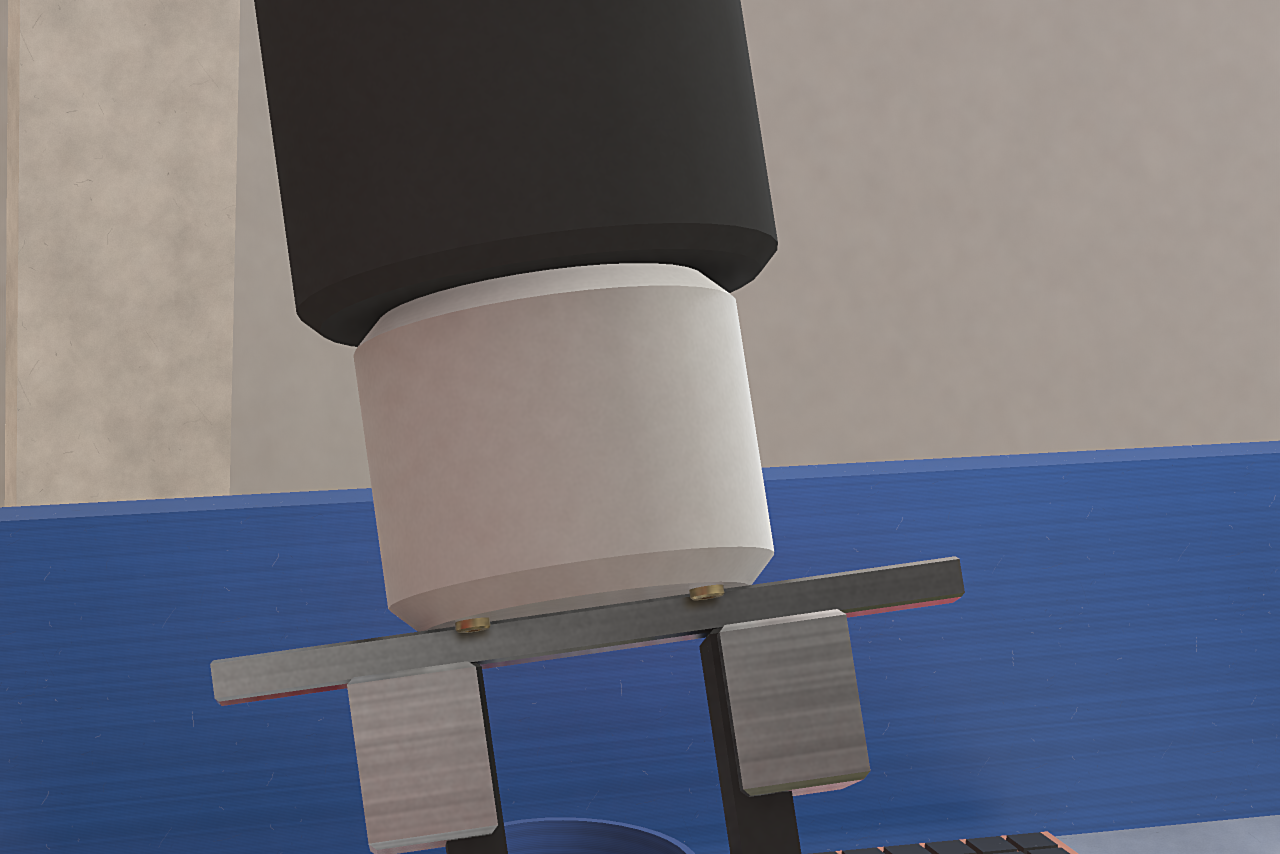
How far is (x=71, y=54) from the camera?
3.59m

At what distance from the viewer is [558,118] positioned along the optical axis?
50.9cm

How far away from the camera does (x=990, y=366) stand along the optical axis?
3.58m

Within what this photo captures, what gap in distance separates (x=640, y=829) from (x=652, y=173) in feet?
2.49

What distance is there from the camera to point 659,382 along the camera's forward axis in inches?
20.28

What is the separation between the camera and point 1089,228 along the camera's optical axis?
3.49m

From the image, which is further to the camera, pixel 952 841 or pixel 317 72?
pixel 952 841

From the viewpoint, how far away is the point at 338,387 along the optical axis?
4.08 m

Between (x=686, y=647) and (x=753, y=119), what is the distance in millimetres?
974

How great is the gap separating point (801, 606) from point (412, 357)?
0.222ft

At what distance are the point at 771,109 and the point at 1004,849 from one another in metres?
2.22

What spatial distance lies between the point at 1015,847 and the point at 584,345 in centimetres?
104.0

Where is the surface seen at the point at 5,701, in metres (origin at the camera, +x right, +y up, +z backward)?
(-0.242, -0.105, -1.396)

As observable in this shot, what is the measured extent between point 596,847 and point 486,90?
0.77m

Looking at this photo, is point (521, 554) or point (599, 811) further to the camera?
point (599, 811)

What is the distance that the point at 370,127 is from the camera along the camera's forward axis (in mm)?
515

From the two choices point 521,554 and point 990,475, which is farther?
point 990,475

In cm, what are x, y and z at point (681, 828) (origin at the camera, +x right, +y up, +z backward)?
(1.7, -16.7, -151.8)

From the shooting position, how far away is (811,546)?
4.954 ft

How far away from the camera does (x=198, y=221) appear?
12.076 ft

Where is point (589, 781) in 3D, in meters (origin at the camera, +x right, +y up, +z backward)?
(-0.021, -0.145, -1.497)
